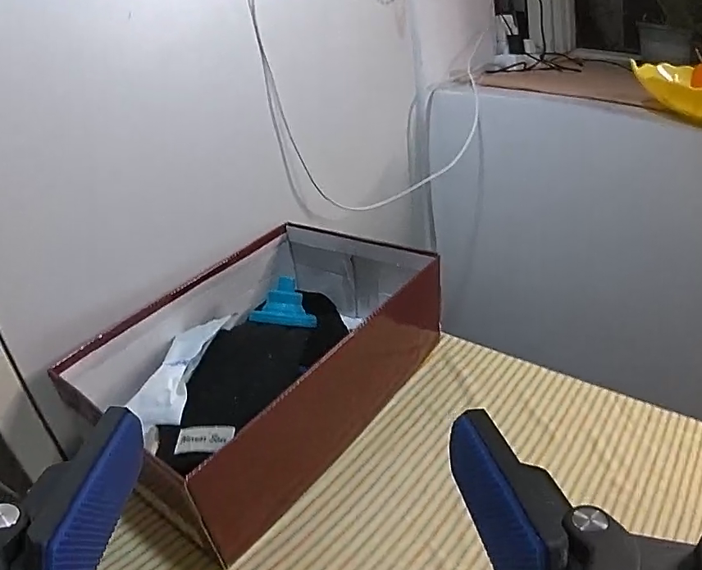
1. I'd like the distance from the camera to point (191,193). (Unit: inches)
~17.4in
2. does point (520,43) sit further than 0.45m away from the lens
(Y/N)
Y
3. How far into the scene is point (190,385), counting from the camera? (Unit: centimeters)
~36.0cm
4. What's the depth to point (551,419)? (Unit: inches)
~15.4in
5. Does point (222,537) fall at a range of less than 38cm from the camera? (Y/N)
Y
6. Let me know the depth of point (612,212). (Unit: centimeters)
~59.4cm
